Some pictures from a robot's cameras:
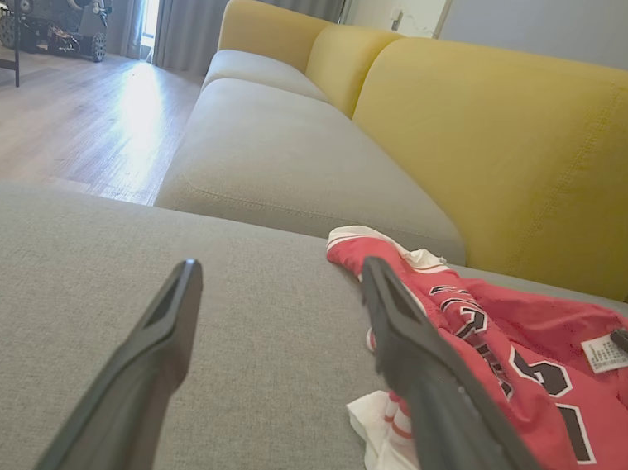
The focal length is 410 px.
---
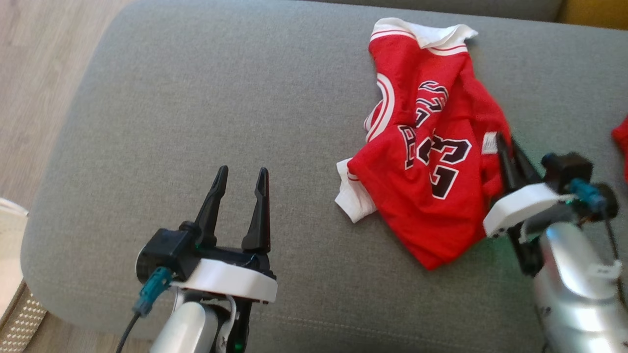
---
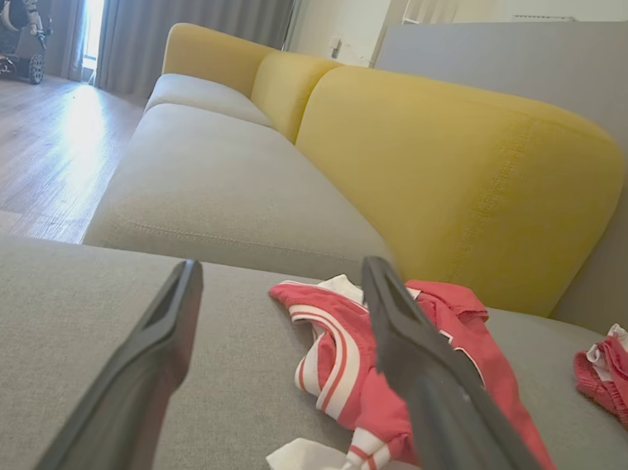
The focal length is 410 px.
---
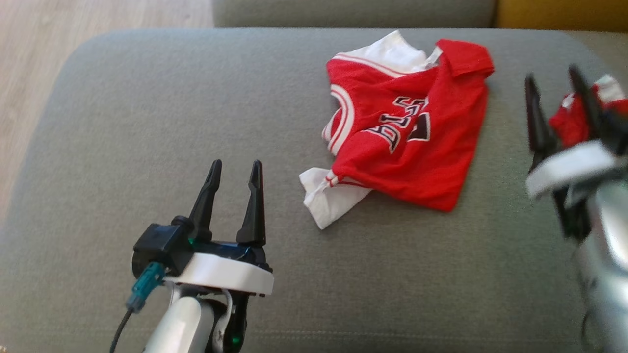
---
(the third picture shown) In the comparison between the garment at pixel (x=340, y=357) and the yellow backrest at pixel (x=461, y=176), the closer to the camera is the garment.
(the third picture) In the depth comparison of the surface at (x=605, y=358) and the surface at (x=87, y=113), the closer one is the surface at (x=605, y=358).
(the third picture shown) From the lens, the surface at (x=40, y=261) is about 0.4 meters away.
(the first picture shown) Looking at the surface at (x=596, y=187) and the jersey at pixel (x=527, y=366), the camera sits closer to the jersey at pixel (x=527, y=366).
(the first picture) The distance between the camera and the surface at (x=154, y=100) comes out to 2.3 meters.
